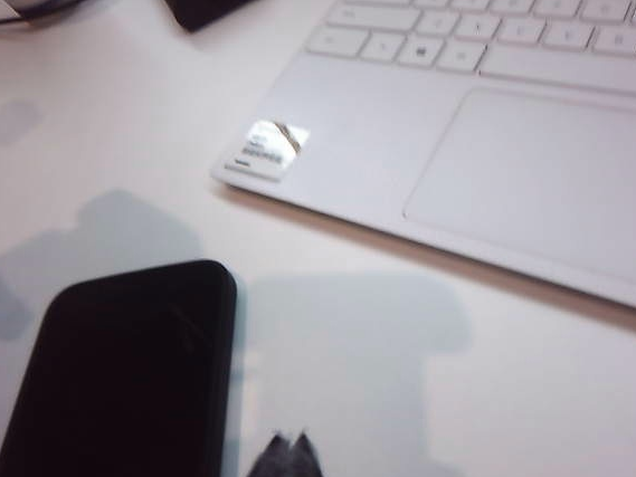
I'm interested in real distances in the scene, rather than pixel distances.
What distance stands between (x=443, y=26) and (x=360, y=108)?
0.188ft

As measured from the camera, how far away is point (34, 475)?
17.0 cm

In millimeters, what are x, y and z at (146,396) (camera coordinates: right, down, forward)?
(-58, 53, 173)

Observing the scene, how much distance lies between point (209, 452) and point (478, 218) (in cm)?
11.7

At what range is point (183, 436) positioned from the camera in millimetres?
162

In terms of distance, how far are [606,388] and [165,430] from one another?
13.3cm

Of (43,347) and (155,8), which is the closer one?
(43,347)

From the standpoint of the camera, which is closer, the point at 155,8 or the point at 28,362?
the point at 28,362

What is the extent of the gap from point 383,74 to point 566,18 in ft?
0.258

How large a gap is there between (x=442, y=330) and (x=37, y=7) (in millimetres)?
362

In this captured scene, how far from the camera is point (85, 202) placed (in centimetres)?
25.4

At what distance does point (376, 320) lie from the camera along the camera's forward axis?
17.2 centimetres

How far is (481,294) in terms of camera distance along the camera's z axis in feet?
0.544

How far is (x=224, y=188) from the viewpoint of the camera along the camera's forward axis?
0.755ft

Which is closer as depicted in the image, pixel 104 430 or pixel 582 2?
pixel 104 430

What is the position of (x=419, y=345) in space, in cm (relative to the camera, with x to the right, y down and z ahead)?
(3.3, 3.5, 16.3)

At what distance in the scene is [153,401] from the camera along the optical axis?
0.171 m

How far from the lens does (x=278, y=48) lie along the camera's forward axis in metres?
0.276

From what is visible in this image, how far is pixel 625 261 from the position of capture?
5.96 inches

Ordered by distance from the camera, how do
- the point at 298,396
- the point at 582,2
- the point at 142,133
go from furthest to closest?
the point at 142,133
the point at 582,2
the point at 298,396

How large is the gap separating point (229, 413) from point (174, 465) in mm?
22

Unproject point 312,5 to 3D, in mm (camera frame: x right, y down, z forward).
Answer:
(-3, -131, 288)

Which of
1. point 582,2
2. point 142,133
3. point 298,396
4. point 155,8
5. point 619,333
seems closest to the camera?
point 619,333
